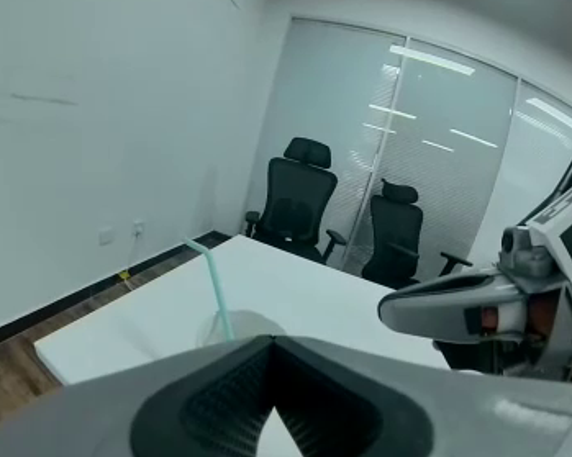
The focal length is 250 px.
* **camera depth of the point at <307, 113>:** 193.1 cm
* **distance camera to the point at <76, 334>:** 24.1 cm
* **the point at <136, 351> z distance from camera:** 26.4 cm
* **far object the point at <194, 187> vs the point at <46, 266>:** the point at <194, 187>
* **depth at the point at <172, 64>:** 114.5 cm
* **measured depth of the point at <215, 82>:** 155.2 cm
